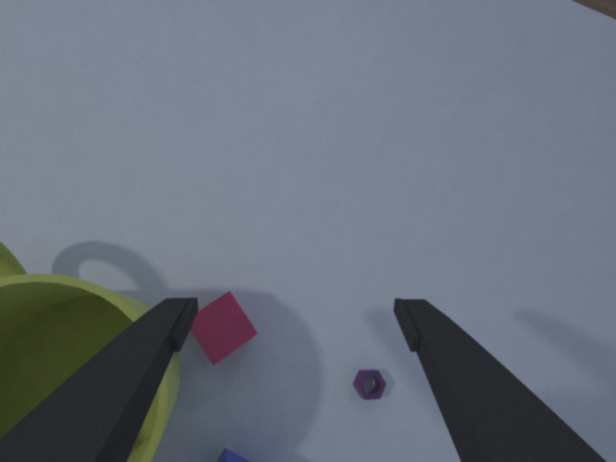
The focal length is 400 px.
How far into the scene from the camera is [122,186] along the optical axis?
0.233 metres

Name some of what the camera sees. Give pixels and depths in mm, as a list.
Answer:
- nut [377, 386]: 239 mm
- cube [222, 328]: 204 mm
- mug [65, 341]: 205 mm

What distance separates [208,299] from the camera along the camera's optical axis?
231 mm

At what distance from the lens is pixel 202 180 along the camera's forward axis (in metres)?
0.246

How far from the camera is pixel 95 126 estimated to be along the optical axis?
0.237 meters

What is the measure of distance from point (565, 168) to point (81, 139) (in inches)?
13.74

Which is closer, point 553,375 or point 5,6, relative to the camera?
point 5,6

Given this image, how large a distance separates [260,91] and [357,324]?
166mm

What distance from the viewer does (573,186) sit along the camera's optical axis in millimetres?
318

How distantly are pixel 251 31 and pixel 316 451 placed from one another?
273 millimetres

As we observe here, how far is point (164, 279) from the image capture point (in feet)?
0.747

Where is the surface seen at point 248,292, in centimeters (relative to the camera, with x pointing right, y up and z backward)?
(-3.5, -3.6, -23.7)

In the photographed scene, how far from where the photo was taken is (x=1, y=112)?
22.6cm

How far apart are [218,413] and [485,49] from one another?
0.334 m

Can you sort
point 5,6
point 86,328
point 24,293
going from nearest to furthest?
1. point 24,293
2. point 86,328
3. point 5,6

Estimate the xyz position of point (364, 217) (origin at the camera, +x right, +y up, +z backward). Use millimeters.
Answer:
(37, 9, -267)

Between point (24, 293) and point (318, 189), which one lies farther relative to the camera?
point (318, 189)

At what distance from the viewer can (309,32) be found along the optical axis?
0.289 metres
